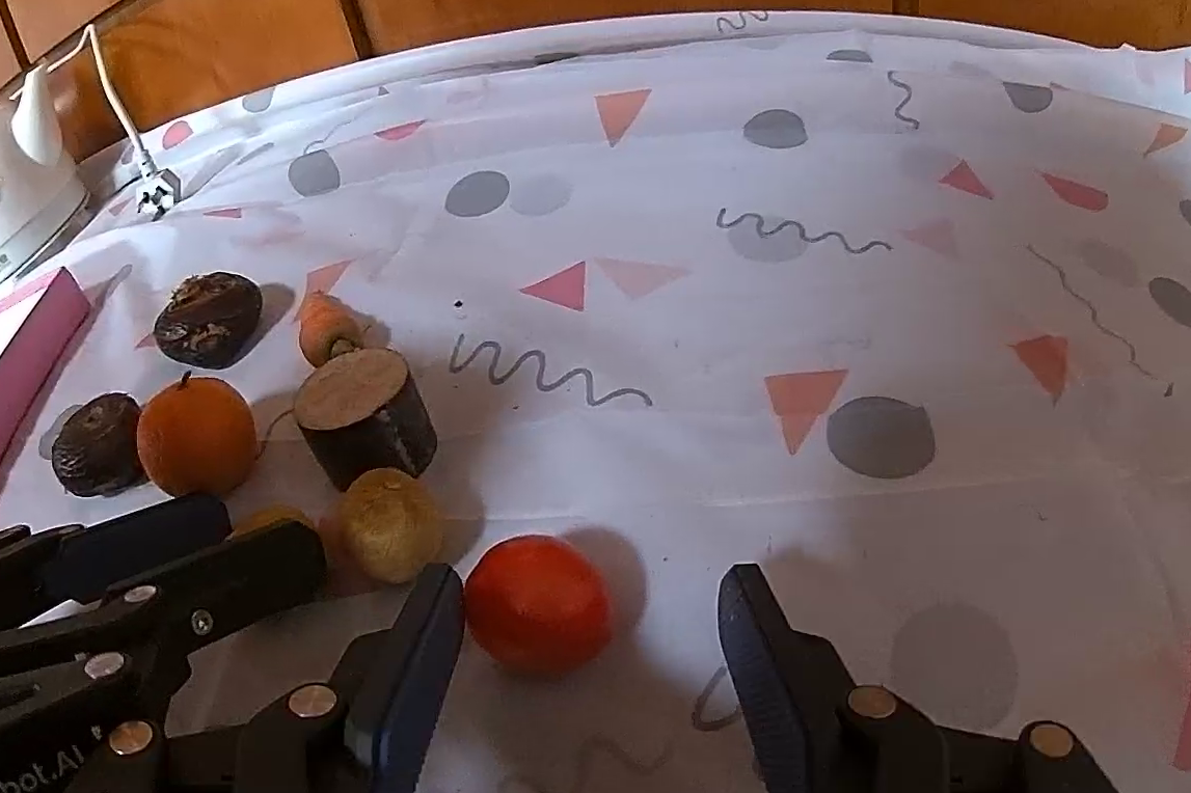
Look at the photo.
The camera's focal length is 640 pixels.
1. Setting something down next to the red tomato at (x=537, y=602) but not between the small orange at (x=196, y=429) and the red tomato at (x=537, y=602), which side of the red tomato at (x=537, y=602) should it go, right or left?
right
2. Suppose something hits the red tomato at (x=537, y=602) on the side next to the dark round fruit at (x=214, y=312). Does the red tomato at (x=537, y=602) move left or right in the image?
right
3. To push the small orange at (x=196, y=429) off the farther of the photo's left and right edges, which side of it do I poke, left or right?
left
4. Is less or more of the dark round fruit at (x=214, y=312) found on the photo's left half than on its right half?
more
5. After mirroring the image left-to-right, which would appear higher, the dark round fruit at (x=214, y=312) or the red tomato at (x=537, y=602)?
the dark round fruit
6. Which side of the photo, top or bottom, should a crop start from so that the dark round fruit at (x=214, y=312) disappears before the red tomato at (x=537, y=602)?
top
